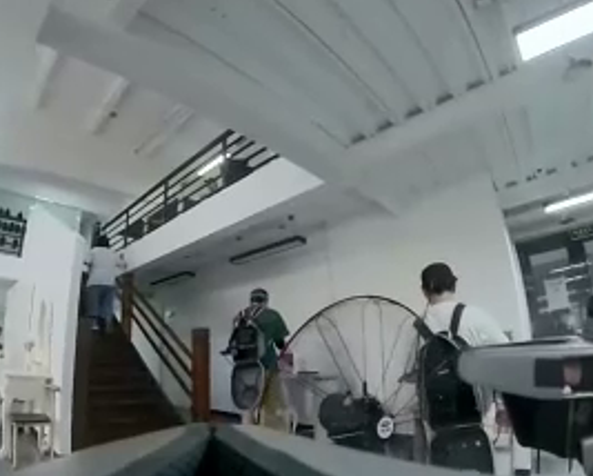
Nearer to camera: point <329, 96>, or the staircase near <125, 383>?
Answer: point <329, 96>
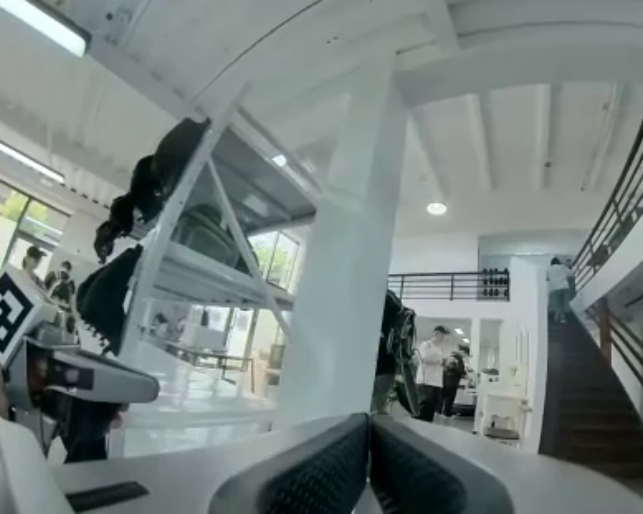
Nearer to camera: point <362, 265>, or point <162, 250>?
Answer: point <162, 250>
